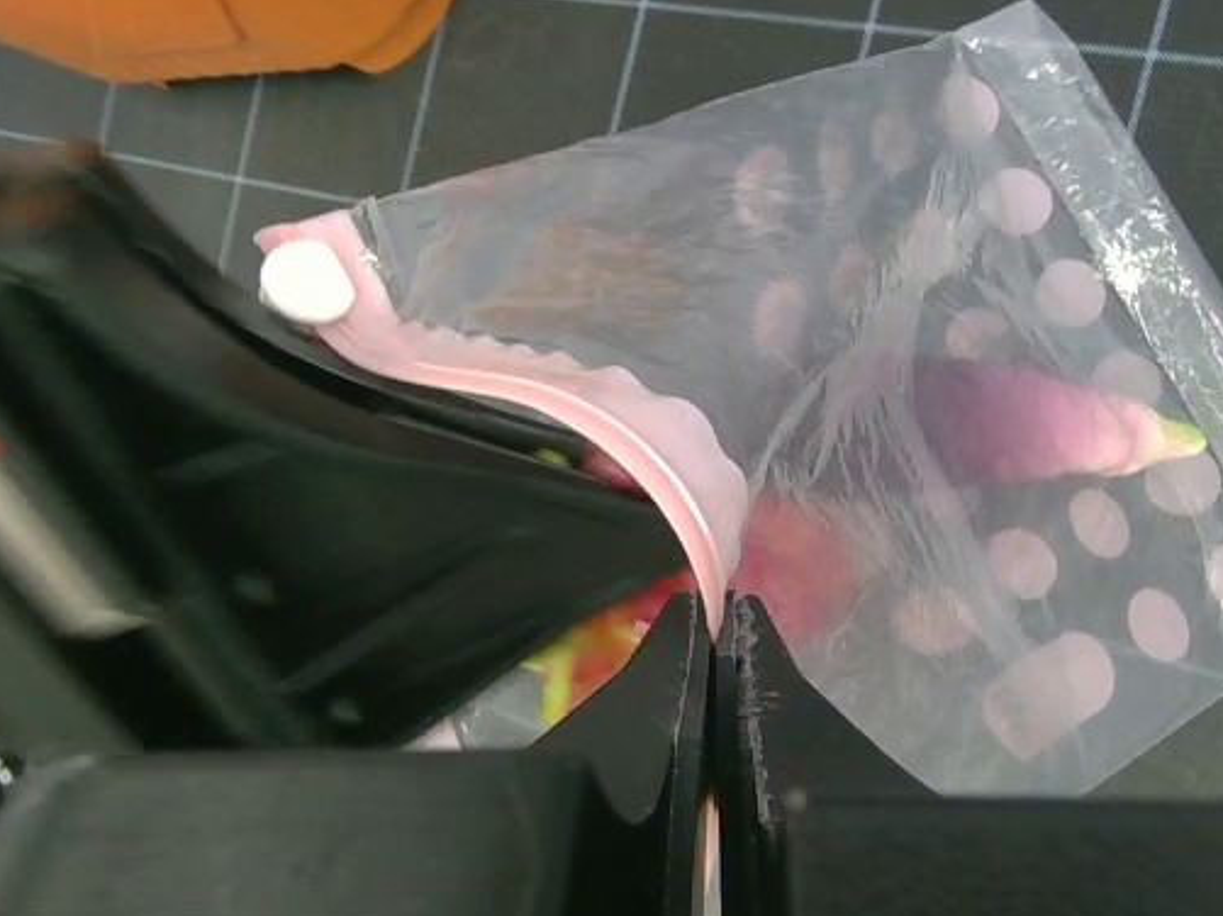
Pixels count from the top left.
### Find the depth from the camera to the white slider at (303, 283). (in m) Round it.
0.15 metres

